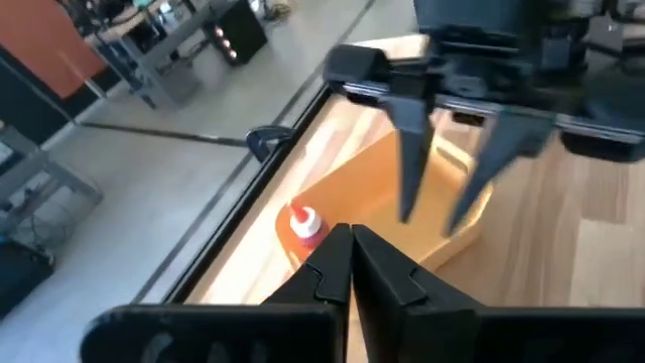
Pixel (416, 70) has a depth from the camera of 20.2 cm.
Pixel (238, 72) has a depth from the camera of 363.7 cm.
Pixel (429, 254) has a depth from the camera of 31.4 cm.
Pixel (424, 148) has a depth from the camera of 20.3 cm.
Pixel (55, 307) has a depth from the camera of 213.6 cm.
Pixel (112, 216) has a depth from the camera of 265.9 cm.
